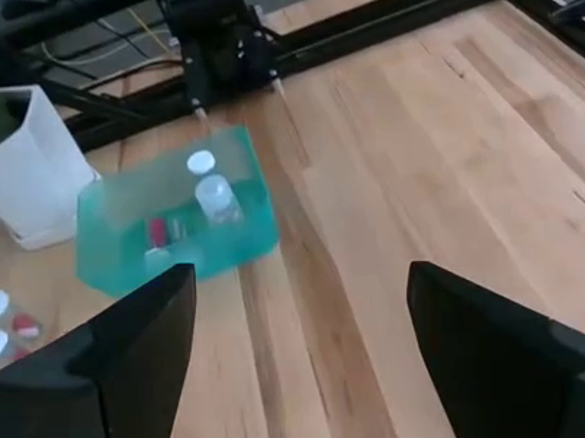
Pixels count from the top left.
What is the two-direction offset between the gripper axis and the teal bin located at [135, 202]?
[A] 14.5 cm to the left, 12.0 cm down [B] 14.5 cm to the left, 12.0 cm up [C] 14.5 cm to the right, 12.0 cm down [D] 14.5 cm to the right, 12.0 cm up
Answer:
[A] 14.5 cm to the left, 12.0 cm down
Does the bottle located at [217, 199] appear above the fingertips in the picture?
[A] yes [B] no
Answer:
[A] yes
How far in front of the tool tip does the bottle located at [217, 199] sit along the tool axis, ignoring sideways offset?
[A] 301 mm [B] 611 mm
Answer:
[A] 301 mm
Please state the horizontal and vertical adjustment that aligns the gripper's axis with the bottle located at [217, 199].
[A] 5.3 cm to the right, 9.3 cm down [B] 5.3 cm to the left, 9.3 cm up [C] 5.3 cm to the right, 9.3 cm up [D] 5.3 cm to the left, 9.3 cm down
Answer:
[D] 5.3 cm to the left, 9.3 cm down
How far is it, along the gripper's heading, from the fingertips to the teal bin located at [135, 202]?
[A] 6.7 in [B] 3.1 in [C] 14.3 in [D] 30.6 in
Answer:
[C] 14.3 in
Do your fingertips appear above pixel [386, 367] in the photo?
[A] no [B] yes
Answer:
[B] yes
